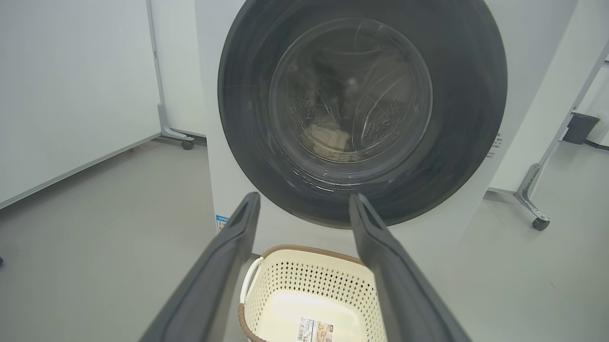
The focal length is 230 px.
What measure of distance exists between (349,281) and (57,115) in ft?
3.834

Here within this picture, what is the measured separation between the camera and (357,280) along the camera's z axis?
1.785 ft

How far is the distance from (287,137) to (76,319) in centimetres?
63.1

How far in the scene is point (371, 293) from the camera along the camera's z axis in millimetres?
524

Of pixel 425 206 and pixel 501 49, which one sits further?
pixel 425 206

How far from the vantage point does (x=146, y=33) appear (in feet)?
3.670

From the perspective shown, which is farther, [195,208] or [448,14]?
[195,208]

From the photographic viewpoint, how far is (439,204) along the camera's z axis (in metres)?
0.424

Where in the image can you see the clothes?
(328, 138)

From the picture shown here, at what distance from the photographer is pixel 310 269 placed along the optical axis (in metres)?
0.571

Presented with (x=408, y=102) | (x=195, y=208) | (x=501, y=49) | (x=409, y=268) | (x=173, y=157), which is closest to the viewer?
(x=409, y=268)

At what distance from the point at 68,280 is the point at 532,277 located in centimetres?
135.8

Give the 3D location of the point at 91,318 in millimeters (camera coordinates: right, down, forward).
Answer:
(-486, 350, 502)

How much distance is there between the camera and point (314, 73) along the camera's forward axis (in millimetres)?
450

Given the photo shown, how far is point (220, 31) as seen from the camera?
41.3 cm

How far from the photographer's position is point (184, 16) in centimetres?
108.8

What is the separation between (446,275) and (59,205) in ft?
4.416

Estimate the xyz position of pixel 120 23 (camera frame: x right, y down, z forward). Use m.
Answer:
(-0.805, -0.626, 0.980)
